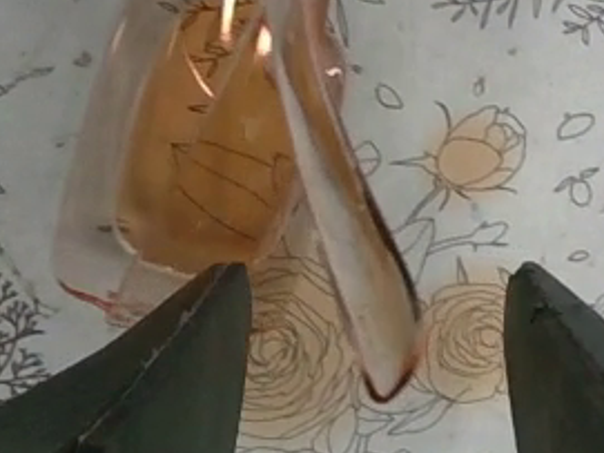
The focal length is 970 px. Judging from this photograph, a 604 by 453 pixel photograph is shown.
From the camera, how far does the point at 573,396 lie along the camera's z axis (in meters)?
0.094

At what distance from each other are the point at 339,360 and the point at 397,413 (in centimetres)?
1.7

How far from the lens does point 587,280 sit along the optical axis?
0.201 m

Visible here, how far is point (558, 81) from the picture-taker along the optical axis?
19.0 centimetres

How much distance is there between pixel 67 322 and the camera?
0.614 feet

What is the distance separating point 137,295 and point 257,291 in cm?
2.3

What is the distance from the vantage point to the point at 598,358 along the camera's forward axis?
10.1cm

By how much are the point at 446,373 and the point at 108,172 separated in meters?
0.080

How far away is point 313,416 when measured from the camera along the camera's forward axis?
19.8 cm

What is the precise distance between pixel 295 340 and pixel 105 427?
0.355 feet

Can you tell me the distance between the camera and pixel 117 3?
6.91 inches

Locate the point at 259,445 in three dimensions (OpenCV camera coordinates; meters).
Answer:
(-0.008, 0.044, 0.198)

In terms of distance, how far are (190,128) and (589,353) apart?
9.9 cm

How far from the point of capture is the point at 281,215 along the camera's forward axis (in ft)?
0.613

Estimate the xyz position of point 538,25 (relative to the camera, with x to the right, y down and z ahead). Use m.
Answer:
(0.047, -0.040, 0.187)

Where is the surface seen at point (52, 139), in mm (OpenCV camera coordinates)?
(-45, -16, 179)

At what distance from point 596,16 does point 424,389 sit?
0.084 meters

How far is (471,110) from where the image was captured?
0.189 metres
